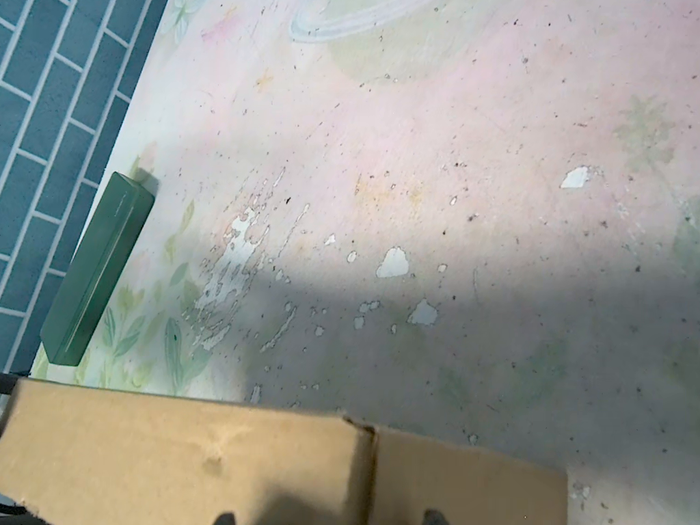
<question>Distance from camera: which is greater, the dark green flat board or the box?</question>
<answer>dark green flat board</answer>
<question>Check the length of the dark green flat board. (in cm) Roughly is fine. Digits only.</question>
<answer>20</answer>
